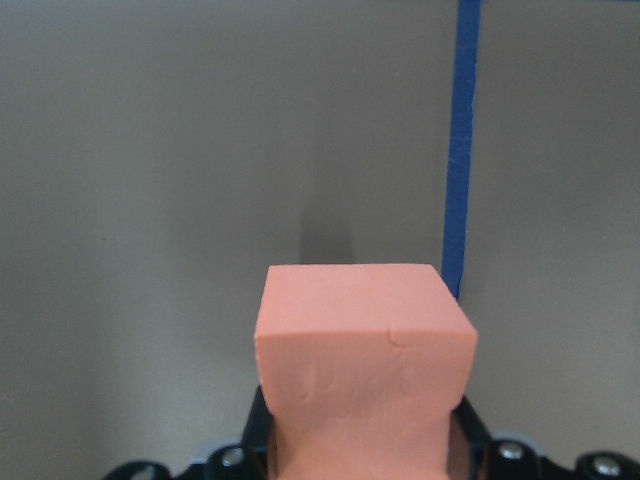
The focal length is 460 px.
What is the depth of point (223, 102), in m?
0.196
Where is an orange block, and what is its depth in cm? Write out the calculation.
Location: (365, 347)
Edge pixels: (259, 372), (468, 372)
Span in the image = 468 − 259 = 209 px
Actual span ≈ 5.6 cm
Distance from the camera = focal length × actual span ÷ span in the image = 460 × 5.6 ÷ 209 = 12.3 cm
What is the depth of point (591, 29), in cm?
19.4
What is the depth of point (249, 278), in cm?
20.4
